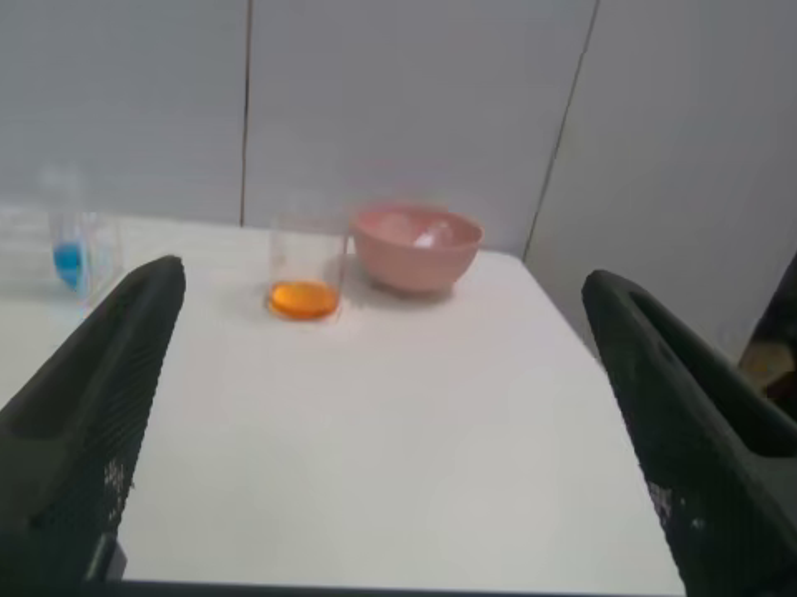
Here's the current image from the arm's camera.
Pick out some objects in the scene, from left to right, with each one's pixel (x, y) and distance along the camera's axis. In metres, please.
- tube with blue liquid: [70, 256], 0.495 m
- glass with orange liquid: [308, 251], 0.510 m
- pink bowl: [420, 249], 0.534 m

